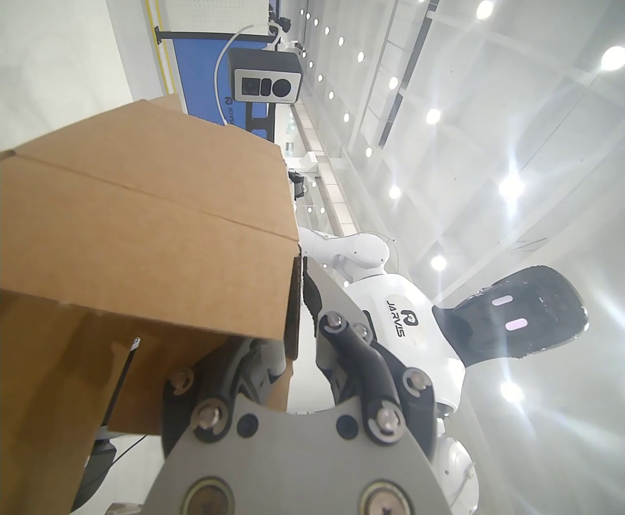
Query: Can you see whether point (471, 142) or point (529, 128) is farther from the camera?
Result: Point (471, 142) is more distant.
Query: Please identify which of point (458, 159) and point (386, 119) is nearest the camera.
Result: Point (458, 159) is in front.
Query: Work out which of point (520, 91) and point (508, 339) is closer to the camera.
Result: That would be point (508, 339).
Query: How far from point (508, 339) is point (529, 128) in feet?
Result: They're about 15.3 ft apart.
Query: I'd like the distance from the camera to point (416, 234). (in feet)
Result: Approximately 16.5 ft.
